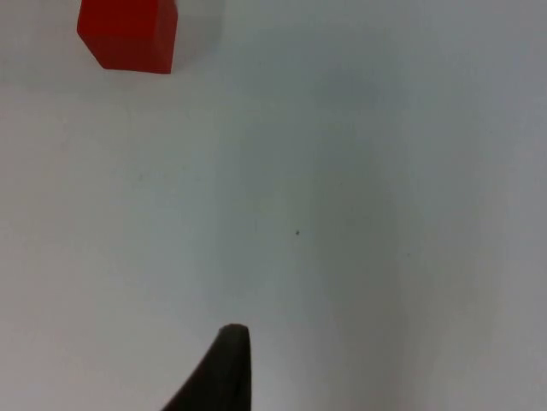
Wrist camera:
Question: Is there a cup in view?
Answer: No, there isn't one.

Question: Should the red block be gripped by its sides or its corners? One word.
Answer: Sides

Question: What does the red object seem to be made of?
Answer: Perhaps plastic or painted wood

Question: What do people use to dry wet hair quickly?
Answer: A hair dryer

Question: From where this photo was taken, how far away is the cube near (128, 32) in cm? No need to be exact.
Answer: 32 cm.

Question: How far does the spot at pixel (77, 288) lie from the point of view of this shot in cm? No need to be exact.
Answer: 34 cm.

